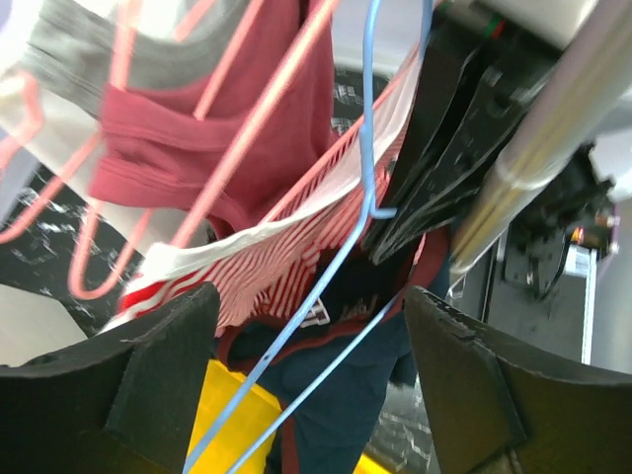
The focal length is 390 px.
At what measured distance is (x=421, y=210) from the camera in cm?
19.9

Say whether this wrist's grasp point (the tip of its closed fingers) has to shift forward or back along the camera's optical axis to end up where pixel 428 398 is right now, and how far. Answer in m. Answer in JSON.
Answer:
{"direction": "back", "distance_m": 0.031}

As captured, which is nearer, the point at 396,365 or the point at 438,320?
the point at 438,320

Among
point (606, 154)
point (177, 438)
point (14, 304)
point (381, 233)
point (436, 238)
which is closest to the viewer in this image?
point (177, 438)

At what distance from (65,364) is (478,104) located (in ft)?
0.541

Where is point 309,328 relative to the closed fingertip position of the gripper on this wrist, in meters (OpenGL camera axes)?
(-0.006, -0.067, -0.231)

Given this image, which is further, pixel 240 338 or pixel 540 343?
pixel 540 343

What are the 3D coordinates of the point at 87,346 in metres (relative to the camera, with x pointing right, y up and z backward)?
(-0.049, -0.023, -0.082)

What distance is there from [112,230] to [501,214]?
0.567 m

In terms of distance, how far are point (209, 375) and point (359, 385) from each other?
21.9cm

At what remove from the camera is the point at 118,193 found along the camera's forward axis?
0.624 ft

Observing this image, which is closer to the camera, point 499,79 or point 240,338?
point 499,79

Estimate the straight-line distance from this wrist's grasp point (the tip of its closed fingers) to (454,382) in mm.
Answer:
66

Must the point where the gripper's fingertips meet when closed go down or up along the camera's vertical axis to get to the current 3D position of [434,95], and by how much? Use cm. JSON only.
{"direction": "up", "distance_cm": 8.5}

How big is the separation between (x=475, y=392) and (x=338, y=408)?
318 mm

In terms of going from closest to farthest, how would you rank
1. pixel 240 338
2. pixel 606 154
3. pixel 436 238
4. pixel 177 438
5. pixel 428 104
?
pixel 177 438, pixel 428 104, pixel 436 238, pixel 240 338, pixel 606 154

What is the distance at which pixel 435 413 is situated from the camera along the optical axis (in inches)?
4.38

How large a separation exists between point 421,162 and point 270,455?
1.284 feet

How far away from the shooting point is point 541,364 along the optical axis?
7.3cm

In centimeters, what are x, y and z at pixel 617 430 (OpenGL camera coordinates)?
(4.0, -2.5, -5.0)

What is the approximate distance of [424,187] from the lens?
7.66 inches

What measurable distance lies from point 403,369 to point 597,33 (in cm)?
39.4

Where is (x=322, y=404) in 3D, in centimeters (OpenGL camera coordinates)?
(0.5, -16.0, -37.5)

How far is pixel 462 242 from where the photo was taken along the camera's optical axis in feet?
0.775

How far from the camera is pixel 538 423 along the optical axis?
62mm

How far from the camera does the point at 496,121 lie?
157 mm

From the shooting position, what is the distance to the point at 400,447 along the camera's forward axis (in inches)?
18.14
